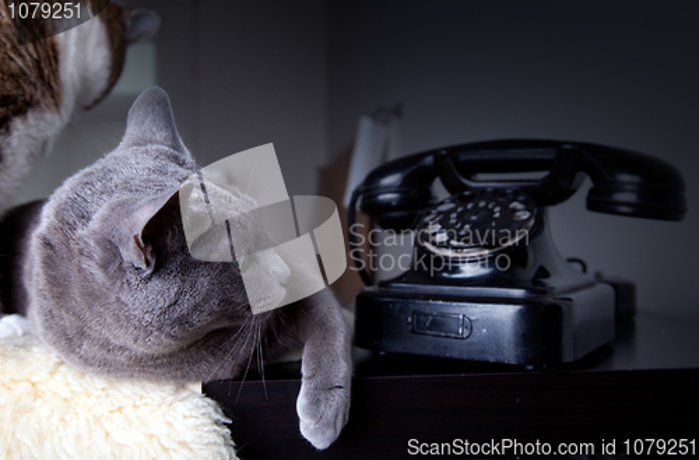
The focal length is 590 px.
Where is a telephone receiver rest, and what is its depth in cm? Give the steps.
Location: (502, 157)
Endpoints: (365, 179), (681, 176)
Span in pixels = √((681 − 365)² + (179 − 176)²) = 316 px
Physical span ≈ 24.7 cm
Distance = focal length × physical span / span in pixels = 590 × 24.7 / 316 = 46.1 cm
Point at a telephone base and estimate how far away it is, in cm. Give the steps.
Location: (487, 325)
Endpoints: (355, 322), (613, 325)
Span in pixels = √((613 − 355)² + (325 − 322)²) = 258 px
Physical span ≈ 16.2 cm
Distance = focal length × physical span / span in pixels = 590 × 16.2 / 258 = 37.0 cm
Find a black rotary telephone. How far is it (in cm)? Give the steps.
Location: (501, 249)
Endpoints: (358, 299), (682, 190)
Span in pixels = √((682 − 358)² + (299 − 190)²) = 342 px
Physical span ≈ 24.3 cm
Distance = focal length × physical span / span in pixels = 590 × 24.3 / 342 = 41.9 cm
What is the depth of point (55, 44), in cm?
53.5
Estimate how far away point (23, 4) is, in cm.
49.3
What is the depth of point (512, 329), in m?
0.359
